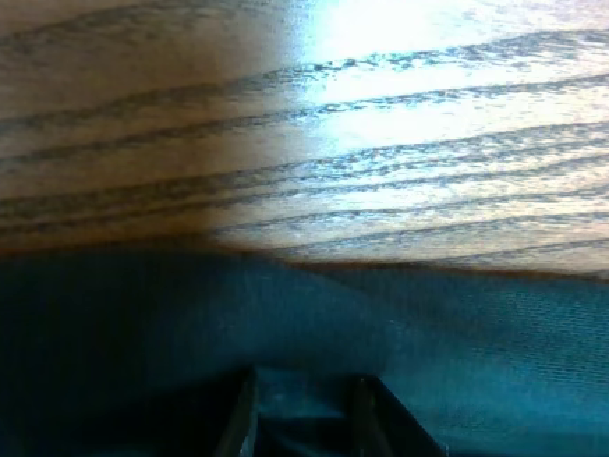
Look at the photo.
what depth is the surface at column 77, row 332 at
Use centimeters. Leave out the unit.
=> 8.6
what depth is the surface at column 177, row 105 at
Use centimeters. Leave out the unit.
=> 7.9
Length of the straight line joining the surface at column 429, row 390 and the surface at column 393, row 49? Use centimeters. Leave out the unit.
=> 7.1
